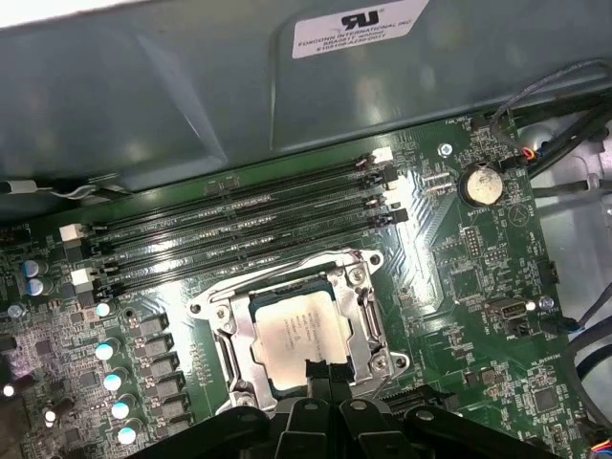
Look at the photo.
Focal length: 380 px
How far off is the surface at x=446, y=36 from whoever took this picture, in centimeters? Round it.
The distance from the camera to the surface at x=446, y=36 is 10 centimeters.
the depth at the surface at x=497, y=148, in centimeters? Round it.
From the lens, the surface at x=497, y=148 is about 21 centimeters away.
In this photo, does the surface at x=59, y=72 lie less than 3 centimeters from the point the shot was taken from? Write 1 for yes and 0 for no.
0
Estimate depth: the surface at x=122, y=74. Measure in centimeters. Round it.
The z-distance from the camera to the surface at x=122, y=74 is 9 centimeters.
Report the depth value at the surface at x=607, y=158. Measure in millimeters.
The range from the camera to the surface at x=607, y=158 is 229 millimeters.
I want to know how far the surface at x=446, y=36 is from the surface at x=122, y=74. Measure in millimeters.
The surface at x=446, y=36 and the surface at x=122, y=74 are 85 millimeters apart.
